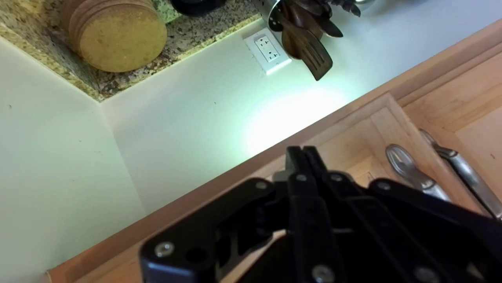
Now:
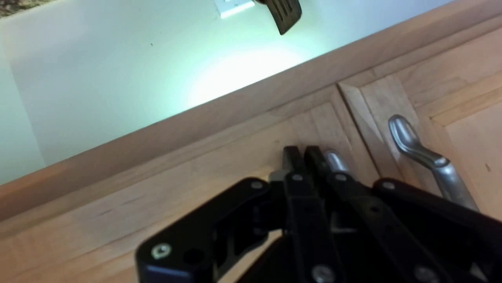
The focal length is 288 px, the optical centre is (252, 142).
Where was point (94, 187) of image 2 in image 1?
hidden
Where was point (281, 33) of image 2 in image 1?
[317, 79]
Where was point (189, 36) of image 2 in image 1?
[244, 93]
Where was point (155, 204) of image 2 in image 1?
hidden
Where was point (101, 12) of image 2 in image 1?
[175, 84]
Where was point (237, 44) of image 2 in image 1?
[282, 93]
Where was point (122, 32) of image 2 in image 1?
[192, 96]
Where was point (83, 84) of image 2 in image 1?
[167, 140]
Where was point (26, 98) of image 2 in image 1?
[126, 156]
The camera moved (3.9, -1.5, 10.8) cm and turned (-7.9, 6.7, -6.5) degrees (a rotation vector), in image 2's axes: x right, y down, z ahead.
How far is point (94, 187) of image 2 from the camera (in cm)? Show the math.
Match in image 1: hidden, so can't triangulate
Depth ≈ 18.2 cm
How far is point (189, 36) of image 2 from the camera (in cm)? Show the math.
Match in image 1: (244, 93)
Lens distortion: small
Corrected for the turn = (244, 93) rotated by (7.9, -6.7, 6.5) degrees = (217, 48)
Shift in x = 217 - 189 = 28 px
Pixels from centre = 217 - 252 = -35 px
Depth = (focal length * move right - pixels from centre * move ahead) / shift = (288 * 3.9 - (-35) * 10.8) / 28 = (1123.2 - (-378)) / 28 = 1501.2 / 28 = 53.6 cm
